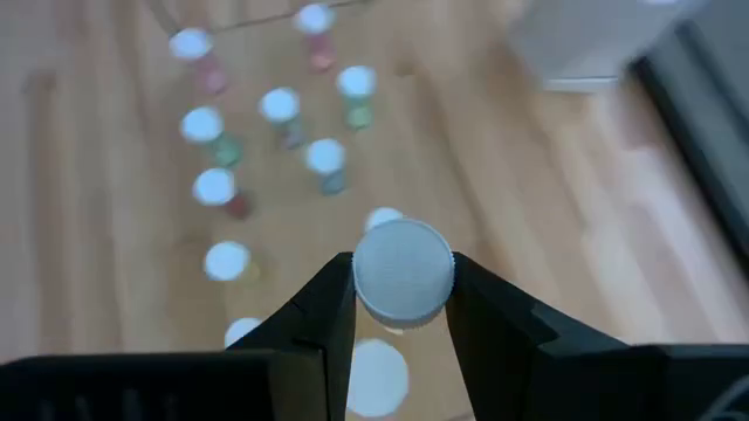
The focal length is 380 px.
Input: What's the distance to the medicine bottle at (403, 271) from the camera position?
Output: About 9.6 centimetres.
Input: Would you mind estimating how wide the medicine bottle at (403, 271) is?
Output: Roughly 2.7 centimetres.
